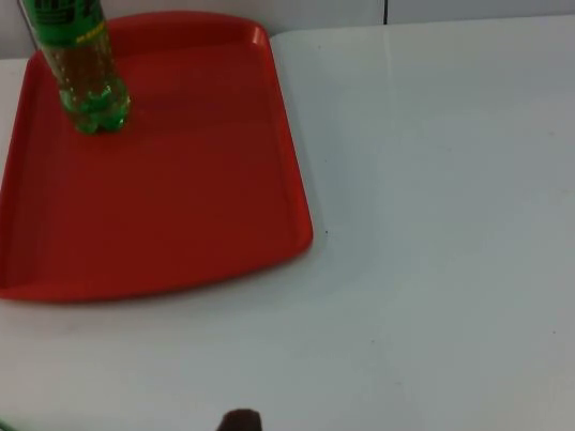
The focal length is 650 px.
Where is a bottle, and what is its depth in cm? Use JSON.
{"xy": [71, 31], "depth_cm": 54.0}
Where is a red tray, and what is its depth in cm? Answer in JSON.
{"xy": [187, 198], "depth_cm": 56.2}
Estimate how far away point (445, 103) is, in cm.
62.5
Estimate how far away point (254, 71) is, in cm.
67.8
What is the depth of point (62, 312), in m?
0.49
